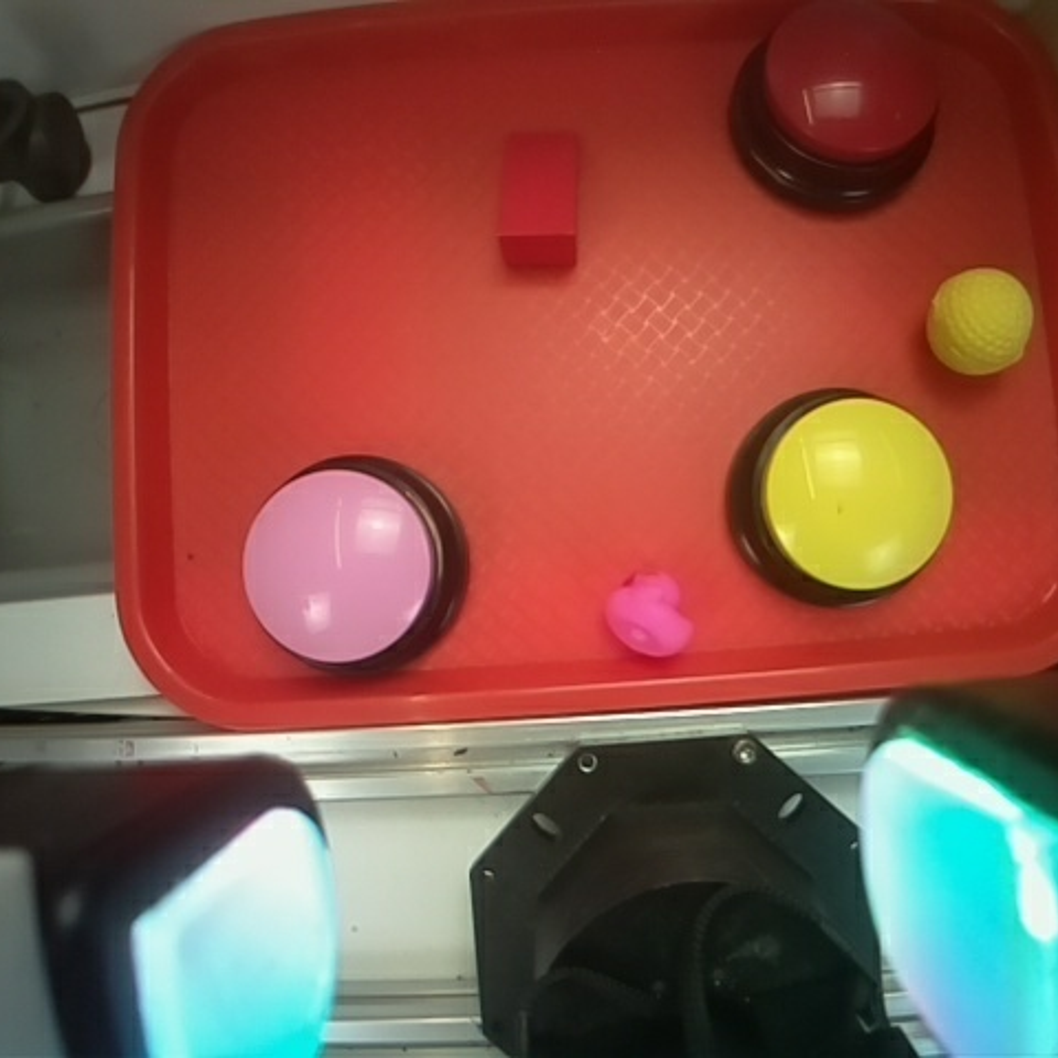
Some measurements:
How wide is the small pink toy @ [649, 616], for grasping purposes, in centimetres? Probably around 2.8 centimetres.
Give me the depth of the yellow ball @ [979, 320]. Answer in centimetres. Roughly 26.4 centimetres.
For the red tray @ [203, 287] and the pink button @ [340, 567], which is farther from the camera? The farther one is the red tray.
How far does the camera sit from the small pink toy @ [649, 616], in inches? Around 10.7 inches.
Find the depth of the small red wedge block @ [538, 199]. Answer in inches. I'd estimate 10.9 inches.
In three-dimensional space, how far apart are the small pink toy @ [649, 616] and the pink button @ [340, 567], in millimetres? Around 112 millimetres.
